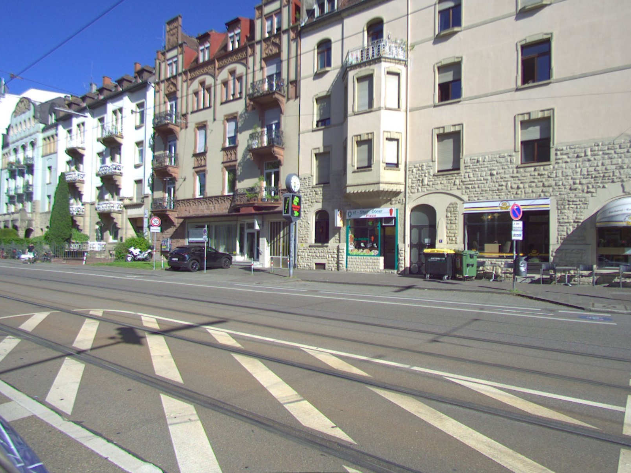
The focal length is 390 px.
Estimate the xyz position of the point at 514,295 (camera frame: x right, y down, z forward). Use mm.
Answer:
(6922, 1994, 13703)

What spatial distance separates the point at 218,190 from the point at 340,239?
37.8ft

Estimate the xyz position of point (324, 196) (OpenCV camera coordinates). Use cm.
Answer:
(55, -237, 2371)

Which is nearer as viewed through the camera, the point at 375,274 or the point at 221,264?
the point at 375,274

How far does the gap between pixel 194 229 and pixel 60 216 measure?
1258 centimetres

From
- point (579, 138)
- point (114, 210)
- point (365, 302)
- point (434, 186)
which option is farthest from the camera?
point (114, 210)

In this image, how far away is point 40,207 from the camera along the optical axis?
49.2m

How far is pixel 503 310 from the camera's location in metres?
10.4

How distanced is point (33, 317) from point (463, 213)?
56.1ft

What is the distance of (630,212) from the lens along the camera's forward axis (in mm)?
14454

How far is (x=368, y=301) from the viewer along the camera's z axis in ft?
39.3

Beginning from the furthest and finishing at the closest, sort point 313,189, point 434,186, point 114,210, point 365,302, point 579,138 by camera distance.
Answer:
1. point 114,210
2. point 313,189
3. point 434,186
4. point 579,138
5. point 365,302

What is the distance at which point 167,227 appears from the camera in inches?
1307

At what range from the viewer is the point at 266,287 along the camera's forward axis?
17.3 metres

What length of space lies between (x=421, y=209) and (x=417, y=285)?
5549mm

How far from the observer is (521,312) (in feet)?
33.2

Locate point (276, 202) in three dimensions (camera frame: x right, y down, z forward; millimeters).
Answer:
(-2529, -2156, 25764)

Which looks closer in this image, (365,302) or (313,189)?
(365,302)

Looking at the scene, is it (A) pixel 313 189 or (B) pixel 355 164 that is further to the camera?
(A) pixel 313 189

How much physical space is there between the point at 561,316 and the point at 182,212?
92.7 feet

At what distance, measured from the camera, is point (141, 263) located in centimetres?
3033

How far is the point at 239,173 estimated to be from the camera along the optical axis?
28.2m

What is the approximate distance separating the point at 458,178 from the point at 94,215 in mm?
36968
